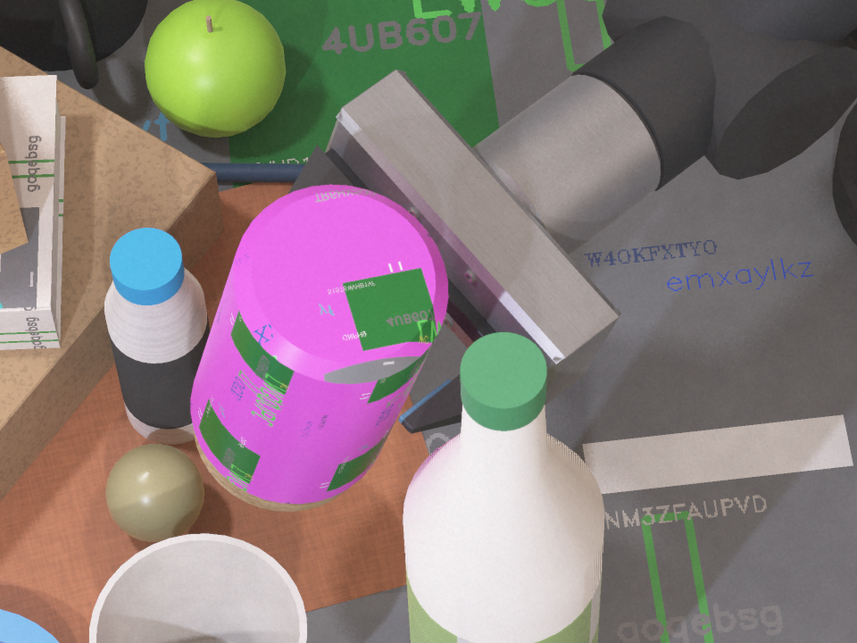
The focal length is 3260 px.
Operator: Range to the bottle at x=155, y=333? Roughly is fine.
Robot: 137 centimetres.
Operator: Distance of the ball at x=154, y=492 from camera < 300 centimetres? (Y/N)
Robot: Y.
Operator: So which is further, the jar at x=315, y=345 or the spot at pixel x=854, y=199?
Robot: The spot at pixel x=854, y=199.
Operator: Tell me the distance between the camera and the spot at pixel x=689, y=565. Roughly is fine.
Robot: 142 centimetres.
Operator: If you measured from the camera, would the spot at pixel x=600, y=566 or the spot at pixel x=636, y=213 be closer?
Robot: The spot at pixel x=600, y=566.
